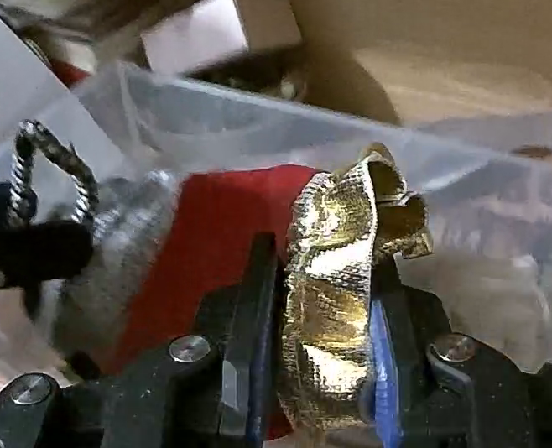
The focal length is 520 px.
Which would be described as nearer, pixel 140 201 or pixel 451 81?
pixel 140 201

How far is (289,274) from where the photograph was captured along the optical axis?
0.109 m

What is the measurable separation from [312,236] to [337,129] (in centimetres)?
11.5

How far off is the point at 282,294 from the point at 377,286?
0.019 m

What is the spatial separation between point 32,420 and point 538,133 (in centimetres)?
29.9

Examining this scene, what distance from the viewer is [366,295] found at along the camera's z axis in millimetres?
101

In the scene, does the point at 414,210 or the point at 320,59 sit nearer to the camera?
the point at 414,210

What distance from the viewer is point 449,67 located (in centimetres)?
29.1

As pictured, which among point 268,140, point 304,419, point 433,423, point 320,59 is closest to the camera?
point 433,423

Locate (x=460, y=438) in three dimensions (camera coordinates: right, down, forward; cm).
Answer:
(2.6, 3.3, 6.9)

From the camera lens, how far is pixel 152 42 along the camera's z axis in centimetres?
28.8

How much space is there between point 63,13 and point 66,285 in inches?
6.44

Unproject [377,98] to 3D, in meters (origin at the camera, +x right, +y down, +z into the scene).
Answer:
(0.067, -0.082, 0.328)

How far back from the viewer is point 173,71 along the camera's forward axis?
0.291m

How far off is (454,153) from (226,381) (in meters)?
0.153

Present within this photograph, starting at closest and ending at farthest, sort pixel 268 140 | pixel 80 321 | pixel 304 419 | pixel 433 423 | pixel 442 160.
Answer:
pixel 433 423
pixel 304 419
pixel 80 321
pixel 442 160
pixel 268 140

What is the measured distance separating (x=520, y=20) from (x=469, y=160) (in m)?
0.115

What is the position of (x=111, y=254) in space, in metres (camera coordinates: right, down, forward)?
(-0.054, 0.011, 0.165)

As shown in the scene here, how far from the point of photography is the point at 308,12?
1.017ft

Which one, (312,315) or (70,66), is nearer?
(312,315)

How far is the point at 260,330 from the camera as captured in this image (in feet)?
0.295

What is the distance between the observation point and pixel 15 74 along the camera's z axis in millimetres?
274

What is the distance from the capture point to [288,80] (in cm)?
29.9
